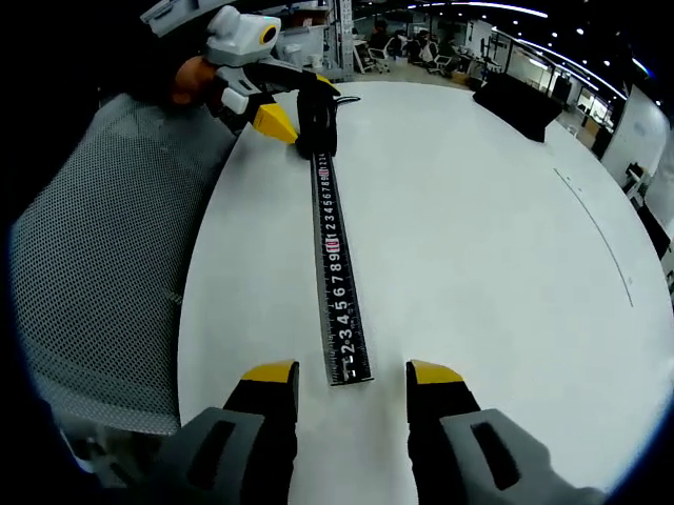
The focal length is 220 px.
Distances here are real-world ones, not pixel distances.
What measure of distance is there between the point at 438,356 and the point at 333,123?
259 millimetres

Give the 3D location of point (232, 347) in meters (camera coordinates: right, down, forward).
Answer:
(-0.085, 0.068, 0.144)

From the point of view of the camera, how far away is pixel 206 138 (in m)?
0.263

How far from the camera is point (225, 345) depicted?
0.144 m

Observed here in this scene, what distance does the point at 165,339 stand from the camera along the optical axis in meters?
0.150

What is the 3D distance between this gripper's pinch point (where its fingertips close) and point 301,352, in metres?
0.038

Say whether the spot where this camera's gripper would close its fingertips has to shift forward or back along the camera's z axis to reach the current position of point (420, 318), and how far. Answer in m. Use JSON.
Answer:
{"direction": "forward", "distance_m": 0.025}

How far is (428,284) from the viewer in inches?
6.46

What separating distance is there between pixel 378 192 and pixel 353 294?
118mm

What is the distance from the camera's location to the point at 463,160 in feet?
0.832

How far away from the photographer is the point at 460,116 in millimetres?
347

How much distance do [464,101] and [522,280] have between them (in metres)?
0.522

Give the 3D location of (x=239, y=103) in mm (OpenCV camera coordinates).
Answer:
(-100, -146, 156)

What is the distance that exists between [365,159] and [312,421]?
26.9 cm

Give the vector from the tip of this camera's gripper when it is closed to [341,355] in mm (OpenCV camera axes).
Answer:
(-6, -2, 2)

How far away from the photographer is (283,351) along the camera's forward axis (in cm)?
14.2

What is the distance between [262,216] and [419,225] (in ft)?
0.498

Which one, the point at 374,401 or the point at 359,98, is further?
the point at 359,98

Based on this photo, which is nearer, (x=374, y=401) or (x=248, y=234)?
(x=374, y=401)

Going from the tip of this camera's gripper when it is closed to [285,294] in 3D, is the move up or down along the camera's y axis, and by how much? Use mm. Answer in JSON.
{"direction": "up", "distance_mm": 34}

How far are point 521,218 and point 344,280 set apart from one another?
8.58 inches

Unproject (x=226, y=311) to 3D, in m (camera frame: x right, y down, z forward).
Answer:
(-0.095, 0.044, 0.159)

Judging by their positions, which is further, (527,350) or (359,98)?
(359,98)

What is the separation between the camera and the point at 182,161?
0.216 m

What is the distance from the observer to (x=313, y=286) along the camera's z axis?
168 millimetres

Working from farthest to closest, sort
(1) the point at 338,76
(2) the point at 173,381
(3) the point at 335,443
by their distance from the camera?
(1) the point at 338,76, (2) the point at 173,381, (3) the point at 335,443

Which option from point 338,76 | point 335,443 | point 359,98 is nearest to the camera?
point 335,443
